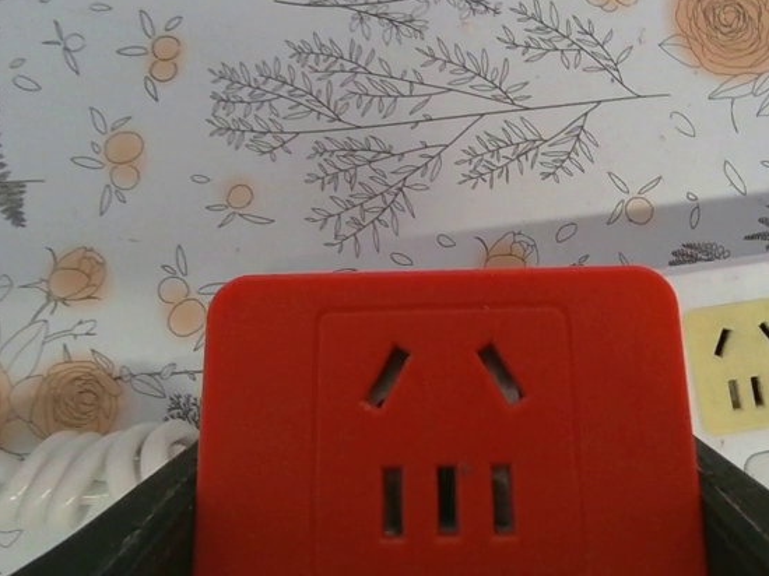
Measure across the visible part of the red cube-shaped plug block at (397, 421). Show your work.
Physical size: about 5.7 cm
Endpoints: (203, 421), (688, 421)
Size in pixels = 688 - 203 = 485 px
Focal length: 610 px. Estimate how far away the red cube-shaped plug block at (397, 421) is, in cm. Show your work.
Distance from the camera = focal length * physical size / size in pixels = 610 * 5.7 / 485 = 7.2 cm
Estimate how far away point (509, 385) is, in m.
0.073
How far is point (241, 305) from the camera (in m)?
0.075
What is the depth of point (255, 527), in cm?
6.9
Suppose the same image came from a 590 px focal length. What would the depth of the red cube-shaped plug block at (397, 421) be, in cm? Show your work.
Distance from the camera = focal length * physical size / size in pixels = 590 * 5.7 / 485 = 6.9 cm
